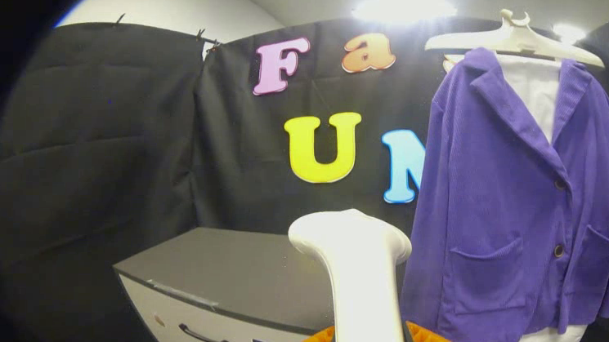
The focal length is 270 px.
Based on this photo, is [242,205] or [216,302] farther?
[242,205]

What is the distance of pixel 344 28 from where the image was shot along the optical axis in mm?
1074

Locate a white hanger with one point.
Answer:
(513, 38)

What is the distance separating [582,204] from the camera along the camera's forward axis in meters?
0.25

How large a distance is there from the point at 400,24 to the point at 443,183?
101.3cm

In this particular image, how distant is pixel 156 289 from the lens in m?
0.35

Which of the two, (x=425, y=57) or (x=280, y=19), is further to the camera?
(x=280, y=19)

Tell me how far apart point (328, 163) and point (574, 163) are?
863mm

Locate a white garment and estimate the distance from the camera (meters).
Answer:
(534, 91), 0.315 meters

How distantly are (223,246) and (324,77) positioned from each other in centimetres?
87.6

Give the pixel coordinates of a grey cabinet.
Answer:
(219, 291)

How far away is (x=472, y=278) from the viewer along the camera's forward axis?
337mm

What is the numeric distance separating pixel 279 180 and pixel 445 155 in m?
0.79

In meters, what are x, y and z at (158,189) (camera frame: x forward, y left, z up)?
(1.015, 0.624, -0.059)

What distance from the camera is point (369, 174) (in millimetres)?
1004

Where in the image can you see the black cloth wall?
[96,177]

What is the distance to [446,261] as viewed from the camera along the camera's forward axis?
36.4 cm

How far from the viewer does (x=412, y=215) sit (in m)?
0.92

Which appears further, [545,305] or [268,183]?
[268,183]

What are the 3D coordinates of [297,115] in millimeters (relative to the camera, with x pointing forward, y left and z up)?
(1108, 36, 267)

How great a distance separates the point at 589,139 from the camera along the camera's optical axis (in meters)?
0.25
